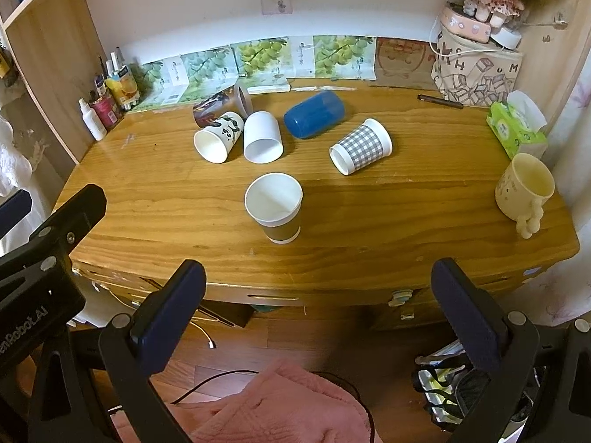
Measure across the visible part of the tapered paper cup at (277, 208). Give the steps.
Real size ≈ 7.1 cm
Edges: (243, 205), (300, 210)
Size in the image = √((300 - 243)² + (210 - 205)²) = 57 px
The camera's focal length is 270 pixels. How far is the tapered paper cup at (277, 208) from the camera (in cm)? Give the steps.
Distance = focal length × real size / size in the image = 270 × 7.1 / 57 = 33.6 cm
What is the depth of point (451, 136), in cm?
51.0
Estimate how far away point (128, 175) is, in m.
0.477
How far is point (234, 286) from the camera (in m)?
0.341
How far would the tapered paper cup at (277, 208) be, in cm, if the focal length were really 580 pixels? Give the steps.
Distance = focal length × real size / size in the image = 580 × 7.1 / 57 = 72.2 cm
